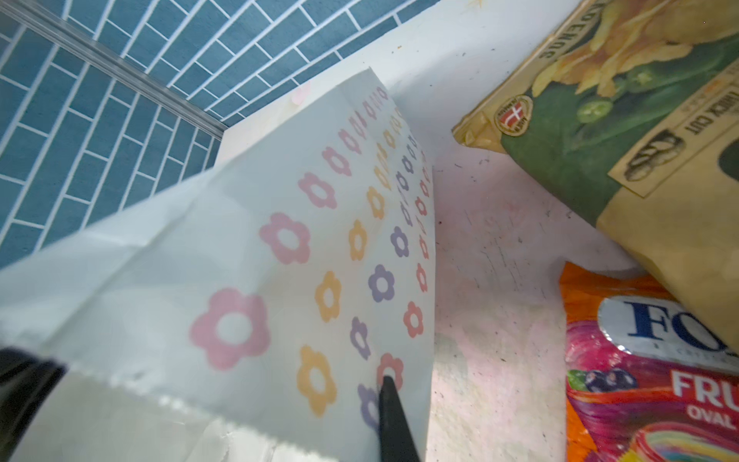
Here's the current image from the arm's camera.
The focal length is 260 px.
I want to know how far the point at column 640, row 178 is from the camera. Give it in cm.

13.5

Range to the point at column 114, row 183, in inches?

21.5

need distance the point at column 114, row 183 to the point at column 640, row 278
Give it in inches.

32.5

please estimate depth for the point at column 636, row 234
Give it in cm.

13.9

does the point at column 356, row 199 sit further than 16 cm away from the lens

No.

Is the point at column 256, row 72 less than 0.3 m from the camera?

No.

